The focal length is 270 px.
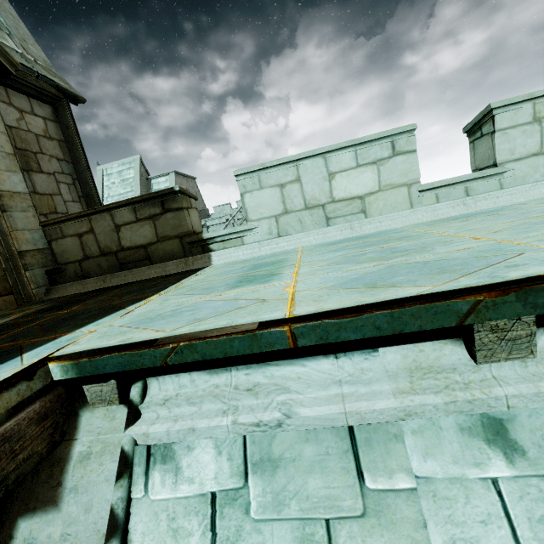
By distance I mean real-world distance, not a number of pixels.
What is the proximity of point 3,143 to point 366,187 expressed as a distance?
19.2ft

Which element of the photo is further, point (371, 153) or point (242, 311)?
point (371, 153)

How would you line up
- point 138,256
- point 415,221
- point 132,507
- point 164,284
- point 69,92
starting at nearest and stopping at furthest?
point 132,507 → point 164,284 → point 415,221 → point 138,256 → point 69,92

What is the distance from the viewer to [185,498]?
120 cm

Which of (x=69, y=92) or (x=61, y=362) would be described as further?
(x=69, y=92)

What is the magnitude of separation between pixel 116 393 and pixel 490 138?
493 cm

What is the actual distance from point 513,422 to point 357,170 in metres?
3.40

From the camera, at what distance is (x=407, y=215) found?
3.69m

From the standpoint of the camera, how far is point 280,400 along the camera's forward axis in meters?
1.28

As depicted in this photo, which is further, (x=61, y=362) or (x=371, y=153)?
(x=371, y=153)

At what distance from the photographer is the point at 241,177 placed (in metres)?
4.01

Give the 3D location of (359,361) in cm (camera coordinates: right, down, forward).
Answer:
(42, 43, 130)

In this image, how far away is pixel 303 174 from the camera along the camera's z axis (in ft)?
12.8

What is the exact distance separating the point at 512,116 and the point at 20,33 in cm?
996

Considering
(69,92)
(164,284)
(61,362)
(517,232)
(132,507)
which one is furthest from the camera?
(69,92)

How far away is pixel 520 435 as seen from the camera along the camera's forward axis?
1023mm

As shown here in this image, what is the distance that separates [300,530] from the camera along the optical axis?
1.07 meters

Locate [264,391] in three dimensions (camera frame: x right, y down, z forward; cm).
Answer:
(-3, 57, 130)

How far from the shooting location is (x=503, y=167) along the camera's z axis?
3.57m

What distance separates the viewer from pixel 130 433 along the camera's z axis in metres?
1.34

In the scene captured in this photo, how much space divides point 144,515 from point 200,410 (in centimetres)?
47

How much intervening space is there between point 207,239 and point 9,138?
4044 mm

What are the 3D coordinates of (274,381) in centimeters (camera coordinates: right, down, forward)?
(1, 54, 134)
